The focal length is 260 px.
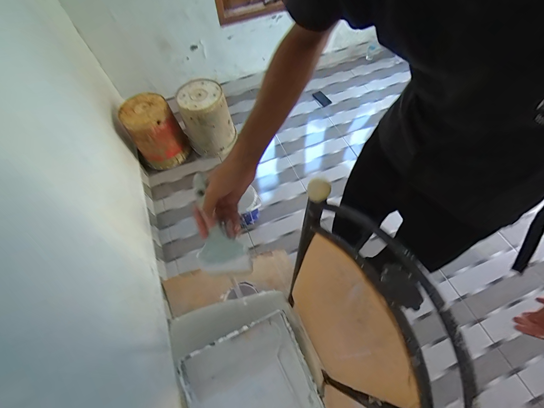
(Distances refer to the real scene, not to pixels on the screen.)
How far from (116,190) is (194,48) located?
1.093 metres

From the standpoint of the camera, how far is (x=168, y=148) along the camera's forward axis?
1589 millimetres

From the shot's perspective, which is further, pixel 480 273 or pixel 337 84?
pixel 337 84

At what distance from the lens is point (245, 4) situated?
1.761 metres

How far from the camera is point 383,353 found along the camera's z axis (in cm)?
39.3

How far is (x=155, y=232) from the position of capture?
57.16 inches

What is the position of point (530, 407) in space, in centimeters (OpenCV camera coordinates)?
(103.3, 81.6, 102.2)

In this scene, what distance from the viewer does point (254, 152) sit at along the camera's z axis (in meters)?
0.429

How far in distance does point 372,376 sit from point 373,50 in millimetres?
2563

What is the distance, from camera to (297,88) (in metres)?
0.433

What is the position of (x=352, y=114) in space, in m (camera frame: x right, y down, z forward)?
(0.617, -0.680, 1.948)

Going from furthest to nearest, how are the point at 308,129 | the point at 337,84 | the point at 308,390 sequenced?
the point at 337,84, the point at 308,129, the point at 308,390

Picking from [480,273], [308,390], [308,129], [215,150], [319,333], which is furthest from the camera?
[308,129]

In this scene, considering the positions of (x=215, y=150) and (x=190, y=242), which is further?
(x=215, y=150)

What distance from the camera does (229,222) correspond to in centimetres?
45.3

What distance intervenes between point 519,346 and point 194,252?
1589 mm

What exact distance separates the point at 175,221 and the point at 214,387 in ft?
3.446

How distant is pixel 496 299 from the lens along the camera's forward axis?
122.0 cm

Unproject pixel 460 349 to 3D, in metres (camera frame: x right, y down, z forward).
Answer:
(0.214, 0.166, 0.290)

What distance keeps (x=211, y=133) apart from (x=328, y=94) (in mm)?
1078

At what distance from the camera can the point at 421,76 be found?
1.646ft

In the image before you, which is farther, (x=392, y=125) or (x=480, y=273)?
(x=480, y=273)

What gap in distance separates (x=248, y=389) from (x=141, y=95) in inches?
62.15
